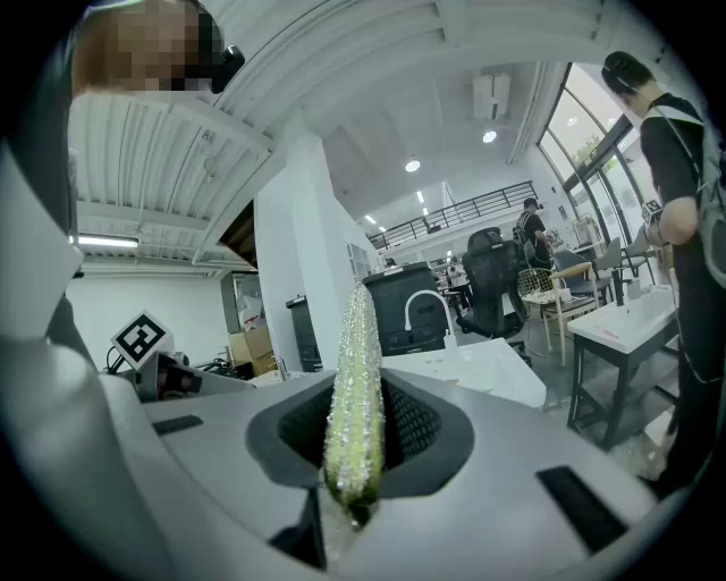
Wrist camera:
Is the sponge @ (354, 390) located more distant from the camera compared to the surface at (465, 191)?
no
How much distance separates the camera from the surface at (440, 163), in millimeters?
5083 mm.
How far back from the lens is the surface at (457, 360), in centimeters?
About 72.0 cm.
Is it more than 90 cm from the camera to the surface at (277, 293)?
yes
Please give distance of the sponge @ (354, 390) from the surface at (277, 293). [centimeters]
I get 179.5 cm.
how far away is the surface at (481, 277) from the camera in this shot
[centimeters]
111.5 cm, roughly.
